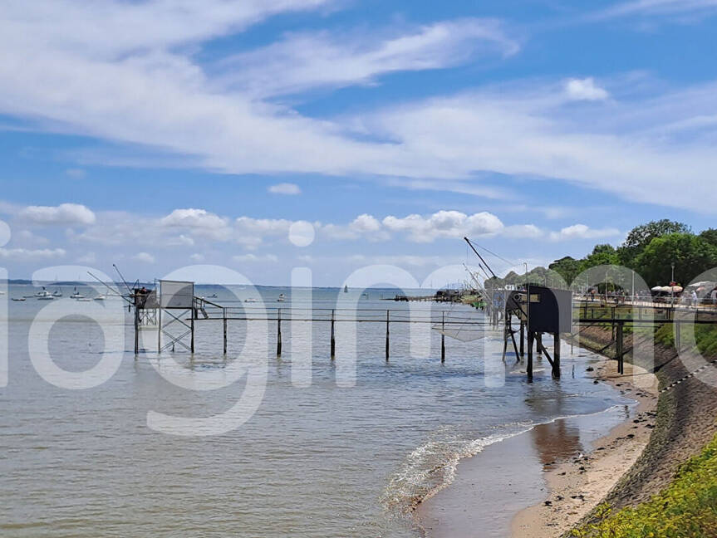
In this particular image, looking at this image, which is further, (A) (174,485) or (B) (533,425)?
(B) (533,425)

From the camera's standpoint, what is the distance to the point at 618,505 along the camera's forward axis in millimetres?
12906

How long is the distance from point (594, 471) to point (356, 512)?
22.8ft

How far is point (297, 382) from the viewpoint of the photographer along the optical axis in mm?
40364

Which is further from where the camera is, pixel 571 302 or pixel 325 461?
pixel 571 302

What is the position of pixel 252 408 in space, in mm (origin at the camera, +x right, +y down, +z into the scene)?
(-4545, 6035, 30473)

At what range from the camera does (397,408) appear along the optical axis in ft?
102

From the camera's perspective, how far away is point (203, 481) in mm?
18181

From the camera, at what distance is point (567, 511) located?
15.1m

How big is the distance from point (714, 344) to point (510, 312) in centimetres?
1728

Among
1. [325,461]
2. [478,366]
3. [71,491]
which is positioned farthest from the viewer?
[478,366]

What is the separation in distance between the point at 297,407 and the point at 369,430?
636 cm

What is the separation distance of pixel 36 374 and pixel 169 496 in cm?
2923

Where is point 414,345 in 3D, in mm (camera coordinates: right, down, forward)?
(5484, 7641, 70731)

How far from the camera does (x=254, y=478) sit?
60.4 feet

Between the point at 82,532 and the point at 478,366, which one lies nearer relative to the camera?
the point at 82,532

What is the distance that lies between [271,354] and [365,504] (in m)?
43.9

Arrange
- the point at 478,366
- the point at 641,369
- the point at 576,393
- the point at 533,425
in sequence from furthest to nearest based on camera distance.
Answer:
the point at 478,366 > the point at 641,369 > the point at 576,393 > the point at 533,425

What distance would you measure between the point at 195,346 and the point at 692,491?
6270 cm

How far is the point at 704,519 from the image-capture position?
797 centimetres

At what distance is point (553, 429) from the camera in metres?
26.4

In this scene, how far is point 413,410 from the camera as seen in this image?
101ft

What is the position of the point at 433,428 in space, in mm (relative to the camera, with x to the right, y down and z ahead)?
(2744, 5900, 26262)
